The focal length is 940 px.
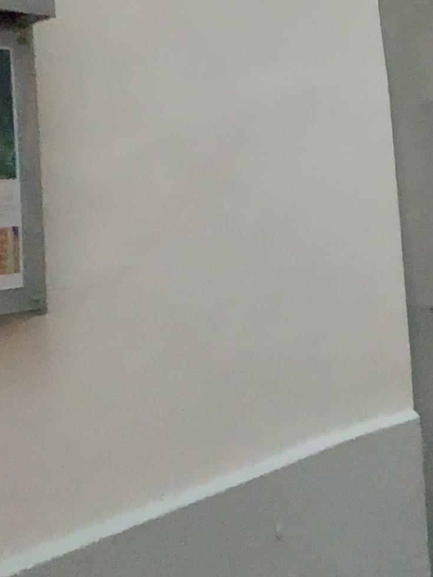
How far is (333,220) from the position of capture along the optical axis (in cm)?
244

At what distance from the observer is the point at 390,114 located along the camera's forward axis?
8.60 feet

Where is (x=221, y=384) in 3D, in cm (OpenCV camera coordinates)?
(1, 21, 213)

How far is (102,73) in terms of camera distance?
1874mm

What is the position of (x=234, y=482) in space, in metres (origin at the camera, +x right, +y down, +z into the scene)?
(0.04, 0.42, 2.13)

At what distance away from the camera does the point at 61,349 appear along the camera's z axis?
71.0 inches

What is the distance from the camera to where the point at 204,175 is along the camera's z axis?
6.86 feet

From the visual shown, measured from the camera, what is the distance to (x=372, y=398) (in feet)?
8.31

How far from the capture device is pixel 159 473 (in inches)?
78.8

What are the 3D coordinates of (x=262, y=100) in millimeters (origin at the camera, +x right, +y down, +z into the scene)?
(108, -455, 2256)

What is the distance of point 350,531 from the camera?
2.42m

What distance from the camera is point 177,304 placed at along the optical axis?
6.64 ft

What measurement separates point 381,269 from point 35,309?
3.80 ft
